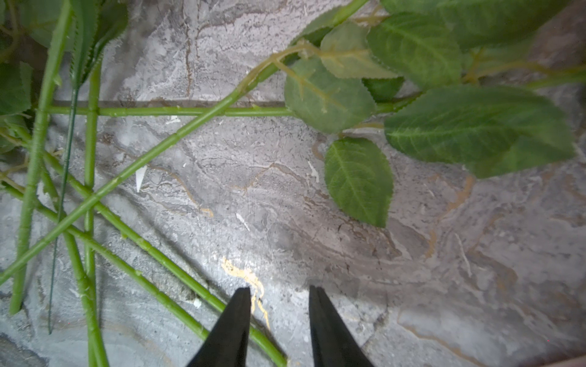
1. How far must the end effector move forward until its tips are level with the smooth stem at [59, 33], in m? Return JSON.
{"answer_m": 0.066}
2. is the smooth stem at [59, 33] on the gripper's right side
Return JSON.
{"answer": false}
